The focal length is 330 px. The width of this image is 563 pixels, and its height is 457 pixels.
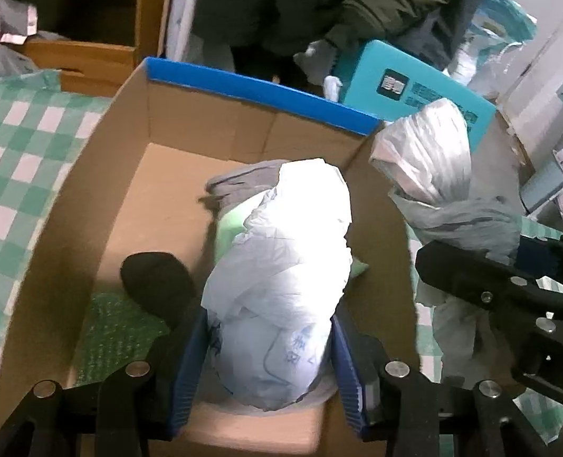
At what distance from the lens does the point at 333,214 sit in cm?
11.7

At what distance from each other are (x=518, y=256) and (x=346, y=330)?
0.346ft

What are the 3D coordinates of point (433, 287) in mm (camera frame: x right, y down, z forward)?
(69, 27, 134)

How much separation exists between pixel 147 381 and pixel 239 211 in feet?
0.59

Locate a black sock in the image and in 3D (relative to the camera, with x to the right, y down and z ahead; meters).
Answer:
(159, 288), at (-0.092, 0.045, 0.229)

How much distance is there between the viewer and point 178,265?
244 millimetres

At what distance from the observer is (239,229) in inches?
9.07

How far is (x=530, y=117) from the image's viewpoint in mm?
1393

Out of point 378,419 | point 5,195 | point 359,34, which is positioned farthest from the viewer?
point 359,34

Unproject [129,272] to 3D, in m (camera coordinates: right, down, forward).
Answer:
(-0.118, 0.035, 0.231)

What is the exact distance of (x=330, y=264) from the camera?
106 millimetres

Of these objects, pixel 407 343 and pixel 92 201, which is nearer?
pixel 407 343

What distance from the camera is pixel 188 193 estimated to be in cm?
31.1

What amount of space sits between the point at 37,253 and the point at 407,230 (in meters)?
0.23

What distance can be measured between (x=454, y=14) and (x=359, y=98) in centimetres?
26.0

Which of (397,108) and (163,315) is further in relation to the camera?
(397,108)

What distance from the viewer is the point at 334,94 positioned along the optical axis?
0.54 m

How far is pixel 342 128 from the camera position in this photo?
291 mm

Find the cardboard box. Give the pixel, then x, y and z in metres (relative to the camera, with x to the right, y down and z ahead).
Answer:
(246, 122), at (-0.033, -0.102, 0.296)
